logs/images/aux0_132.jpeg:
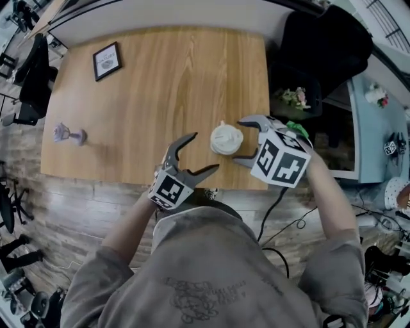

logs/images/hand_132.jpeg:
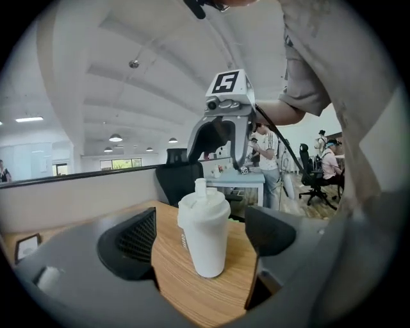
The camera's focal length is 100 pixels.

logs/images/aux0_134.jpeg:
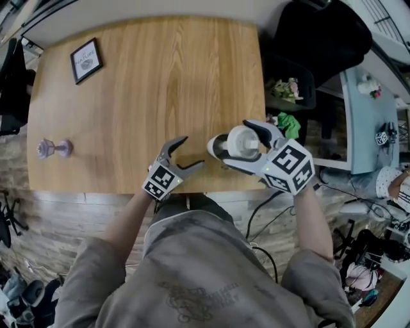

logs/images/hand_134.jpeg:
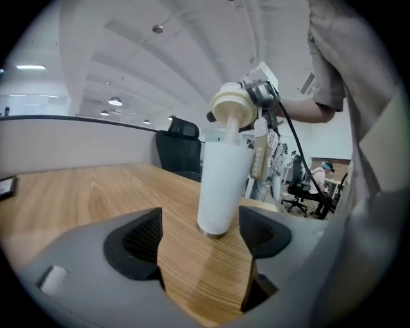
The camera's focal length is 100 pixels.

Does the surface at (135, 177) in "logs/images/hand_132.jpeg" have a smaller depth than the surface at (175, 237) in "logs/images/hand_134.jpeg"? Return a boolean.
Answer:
false
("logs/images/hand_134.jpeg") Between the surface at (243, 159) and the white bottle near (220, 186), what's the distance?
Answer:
roughly 49 mm
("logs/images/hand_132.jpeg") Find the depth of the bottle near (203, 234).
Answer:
roughly 123 mm
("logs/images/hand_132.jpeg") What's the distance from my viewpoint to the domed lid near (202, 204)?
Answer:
roughly 135 mm
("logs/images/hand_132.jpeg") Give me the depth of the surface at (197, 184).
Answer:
roughly 156 mm
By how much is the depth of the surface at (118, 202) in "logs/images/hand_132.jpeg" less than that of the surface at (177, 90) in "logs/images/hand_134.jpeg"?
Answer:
3743 mm
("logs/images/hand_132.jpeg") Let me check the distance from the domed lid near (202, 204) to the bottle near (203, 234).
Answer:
roughly 45 mm
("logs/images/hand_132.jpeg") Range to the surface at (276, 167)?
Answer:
roughly 1062 mm
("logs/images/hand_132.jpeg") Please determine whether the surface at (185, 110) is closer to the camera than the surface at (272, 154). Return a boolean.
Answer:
false
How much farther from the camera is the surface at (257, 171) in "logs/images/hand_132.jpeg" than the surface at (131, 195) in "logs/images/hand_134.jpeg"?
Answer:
1064 mm
